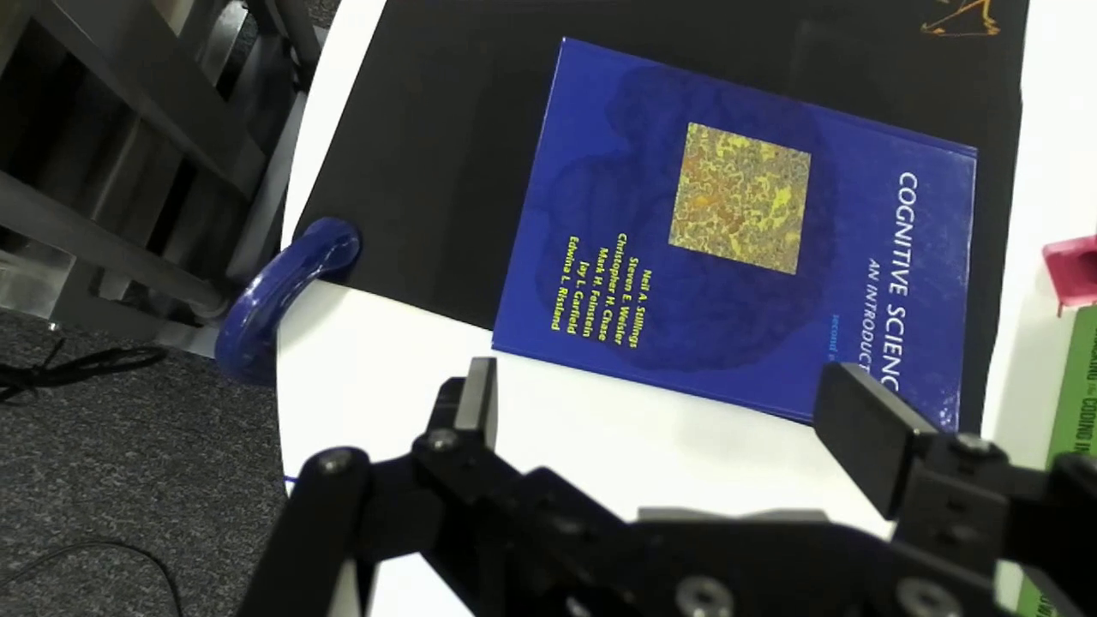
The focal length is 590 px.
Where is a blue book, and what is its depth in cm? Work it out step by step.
Location: (744, 238)
Edge pixels: (527, 192), (965, 296)
Size in the image = sqrt((965 - 527)^2 + (296 - 192)^2) = 450 px
Physical size ≈ 25.4 cm
Depth = focal length * physical size / size in the image = 590 * 25.4 / 450 = 33.3 cm
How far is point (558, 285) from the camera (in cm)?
30.7
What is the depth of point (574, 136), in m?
0.324
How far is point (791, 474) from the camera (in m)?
0.345
